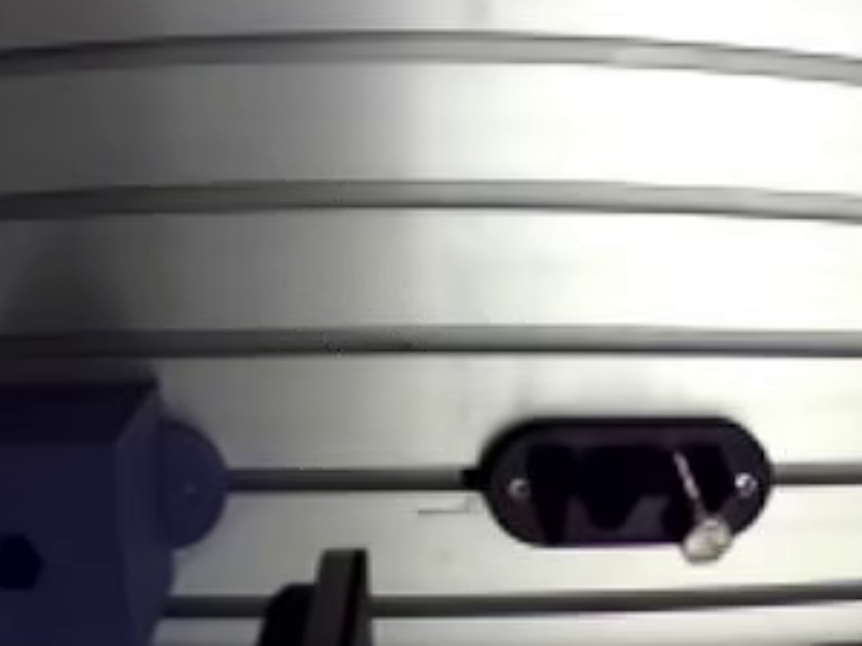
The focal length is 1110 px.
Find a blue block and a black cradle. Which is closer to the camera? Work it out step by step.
Blue block: pixel (79, 514), depth: about 31.3 cm
Black cradle: pixel (557, 483), depth: about 38.1 cm
Depths: 31.3 < 38.1
Closer: blue block
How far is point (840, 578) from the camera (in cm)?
41.5
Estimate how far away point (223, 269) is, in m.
0.363
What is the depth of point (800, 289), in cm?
37.8
